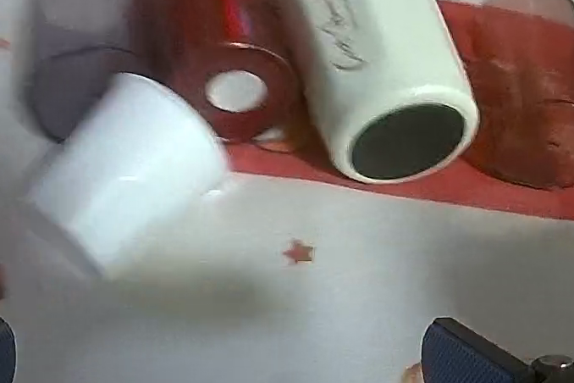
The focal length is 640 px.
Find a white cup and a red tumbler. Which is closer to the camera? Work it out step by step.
White cup: at (144, 155), depth ≈ 24.2 cm
Red tumbler: at (229, 52), depth ≈ 28.1 cm
Compare the depths: 24.2 < 28.1
Closer to the camera: white cup
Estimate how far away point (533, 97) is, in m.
0.28
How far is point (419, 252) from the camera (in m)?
0.28
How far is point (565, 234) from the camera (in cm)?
28.1
